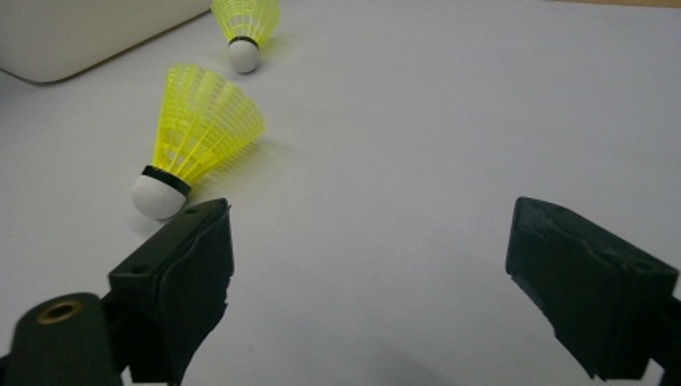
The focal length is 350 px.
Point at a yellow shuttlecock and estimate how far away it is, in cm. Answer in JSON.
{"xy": [211, 123], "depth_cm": 19.6}
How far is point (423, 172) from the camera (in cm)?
20.0
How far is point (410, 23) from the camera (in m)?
0.349
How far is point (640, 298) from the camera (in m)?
0.061
